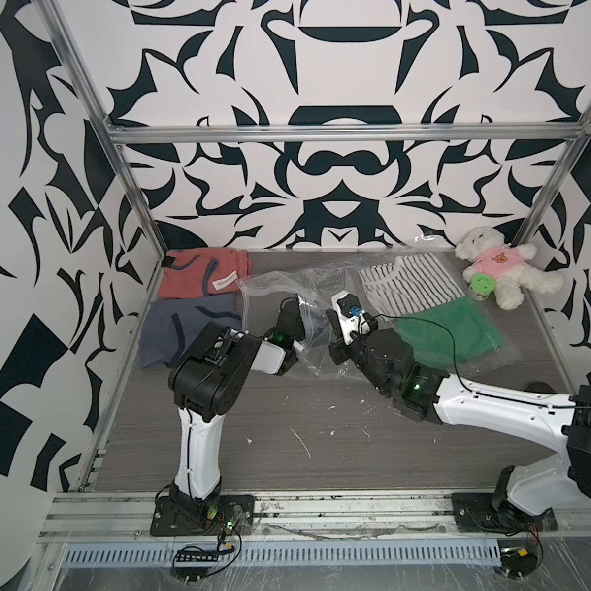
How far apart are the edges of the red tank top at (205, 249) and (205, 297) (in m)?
0.177
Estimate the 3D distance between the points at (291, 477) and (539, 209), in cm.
101.0
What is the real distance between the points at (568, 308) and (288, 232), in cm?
84.2
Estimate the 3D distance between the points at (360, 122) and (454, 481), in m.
0.862
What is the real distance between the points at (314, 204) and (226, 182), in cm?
26.2
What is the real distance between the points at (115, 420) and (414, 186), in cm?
100.1
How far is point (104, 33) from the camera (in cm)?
127.3
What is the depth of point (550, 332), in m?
1.090
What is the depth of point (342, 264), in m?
1.132
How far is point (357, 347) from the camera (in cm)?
66.4
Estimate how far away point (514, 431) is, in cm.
50.1
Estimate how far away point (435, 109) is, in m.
0.913
